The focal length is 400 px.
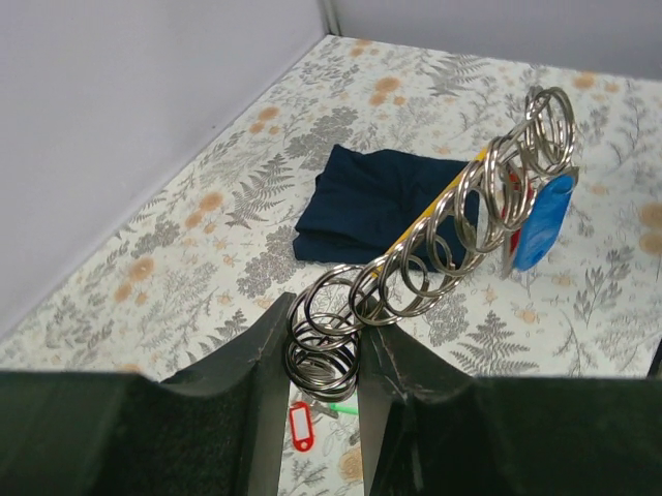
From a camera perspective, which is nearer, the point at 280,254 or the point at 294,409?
the point at 294,409

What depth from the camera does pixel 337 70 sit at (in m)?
0.77

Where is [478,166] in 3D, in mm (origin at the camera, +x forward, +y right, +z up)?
(97, 35, 21)

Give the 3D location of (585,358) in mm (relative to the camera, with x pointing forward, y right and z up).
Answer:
(381, 242, -100)

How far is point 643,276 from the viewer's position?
411 millimetres

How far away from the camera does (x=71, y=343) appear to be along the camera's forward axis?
0.55m

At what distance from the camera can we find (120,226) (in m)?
0.66

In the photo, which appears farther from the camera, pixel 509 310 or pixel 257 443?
pixel 509 310

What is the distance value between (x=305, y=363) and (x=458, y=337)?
1.113 ft

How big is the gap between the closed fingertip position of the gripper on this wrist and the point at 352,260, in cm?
35.1

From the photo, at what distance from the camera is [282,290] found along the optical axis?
1.674 ft

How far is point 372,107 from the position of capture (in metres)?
0.68

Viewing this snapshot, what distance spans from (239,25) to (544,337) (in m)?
0.70

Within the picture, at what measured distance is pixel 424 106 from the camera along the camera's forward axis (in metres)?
0.65

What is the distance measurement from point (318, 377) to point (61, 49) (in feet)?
2.04

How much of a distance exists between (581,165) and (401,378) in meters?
0.55

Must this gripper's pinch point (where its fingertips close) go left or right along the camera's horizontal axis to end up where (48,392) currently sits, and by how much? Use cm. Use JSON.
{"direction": "left", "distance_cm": 1.9}

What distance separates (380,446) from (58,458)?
0.183 feet

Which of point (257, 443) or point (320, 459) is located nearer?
point (257, 443)

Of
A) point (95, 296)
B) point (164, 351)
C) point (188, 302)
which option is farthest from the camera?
point (95, 296)

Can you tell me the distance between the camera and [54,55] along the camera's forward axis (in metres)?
0.52

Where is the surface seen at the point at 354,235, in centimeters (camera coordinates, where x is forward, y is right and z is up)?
(49.1, 2.5, 2.2)

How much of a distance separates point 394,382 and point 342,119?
65.7cm

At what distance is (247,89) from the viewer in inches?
30.79

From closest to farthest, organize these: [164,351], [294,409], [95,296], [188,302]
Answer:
[294,409], [164,351], [188,302], [95,296]

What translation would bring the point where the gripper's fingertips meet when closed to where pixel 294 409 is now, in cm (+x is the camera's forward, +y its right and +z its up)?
(26.8, -3.7, -14.4)

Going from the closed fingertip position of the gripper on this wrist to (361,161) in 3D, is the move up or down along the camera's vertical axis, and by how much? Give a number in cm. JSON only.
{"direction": "up", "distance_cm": 14.0}
